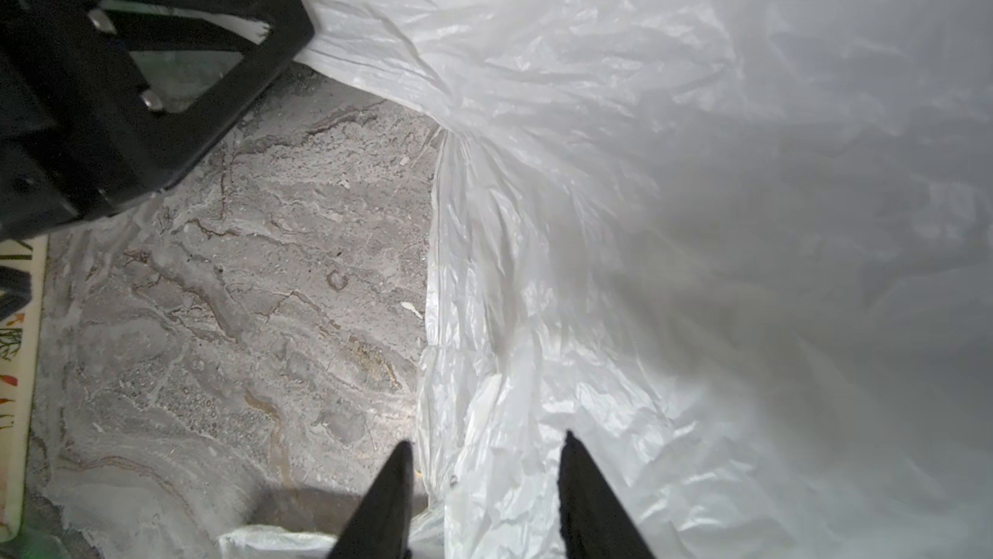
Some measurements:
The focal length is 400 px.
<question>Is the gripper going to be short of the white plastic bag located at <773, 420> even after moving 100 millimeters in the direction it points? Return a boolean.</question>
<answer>false</answer>
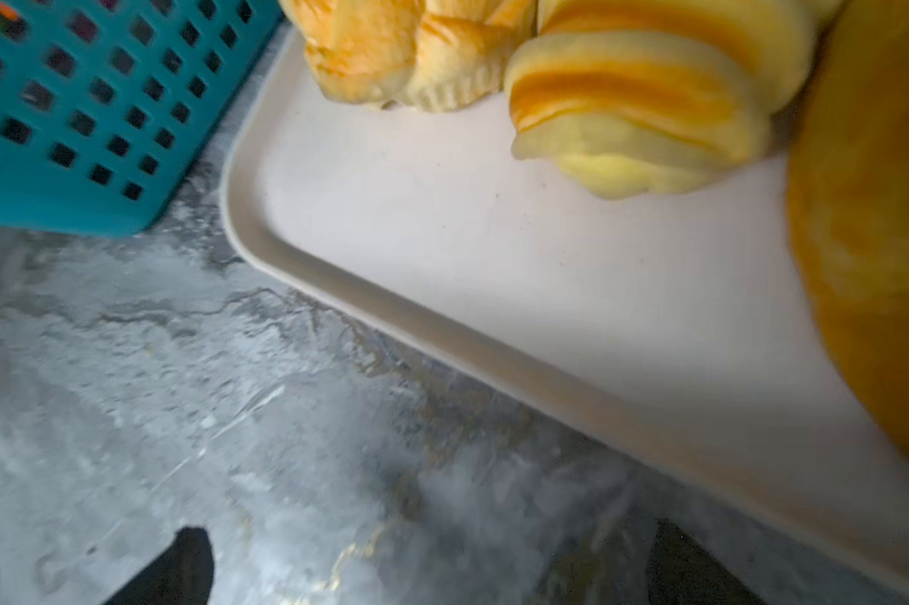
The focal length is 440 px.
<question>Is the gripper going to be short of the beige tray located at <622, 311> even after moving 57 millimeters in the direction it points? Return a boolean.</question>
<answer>false</answer>
